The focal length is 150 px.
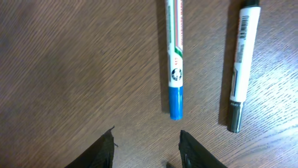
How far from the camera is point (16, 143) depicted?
0.207 metres

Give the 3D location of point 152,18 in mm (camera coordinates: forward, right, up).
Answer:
(160, 5, 70)

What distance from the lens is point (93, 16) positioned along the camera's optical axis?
0.163 metres

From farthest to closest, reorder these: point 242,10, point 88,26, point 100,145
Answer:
point 88,26, point 242,10, point 100,145

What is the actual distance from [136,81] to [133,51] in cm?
3.4

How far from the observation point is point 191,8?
0.157 meters

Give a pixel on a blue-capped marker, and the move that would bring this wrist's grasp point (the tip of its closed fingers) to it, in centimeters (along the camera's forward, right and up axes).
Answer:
(175, 56), offset (5.7, 2.7, 6.2)

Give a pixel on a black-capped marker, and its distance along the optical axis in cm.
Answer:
(242,61), 15.2 cm

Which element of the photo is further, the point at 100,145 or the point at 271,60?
the point at 271,60

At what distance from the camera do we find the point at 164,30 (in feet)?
0.534

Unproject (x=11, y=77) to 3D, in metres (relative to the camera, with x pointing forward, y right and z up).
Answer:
(0.183, -0.167, 0.008)

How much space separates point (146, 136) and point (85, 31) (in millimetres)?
145

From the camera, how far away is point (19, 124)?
19.9cm

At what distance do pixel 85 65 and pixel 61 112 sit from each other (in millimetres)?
70

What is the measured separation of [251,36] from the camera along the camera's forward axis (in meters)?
0.145

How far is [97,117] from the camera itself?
0.191m

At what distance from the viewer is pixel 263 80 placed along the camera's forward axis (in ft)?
0.561

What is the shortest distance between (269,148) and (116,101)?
203 mm

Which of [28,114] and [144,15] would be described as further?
[28,114]
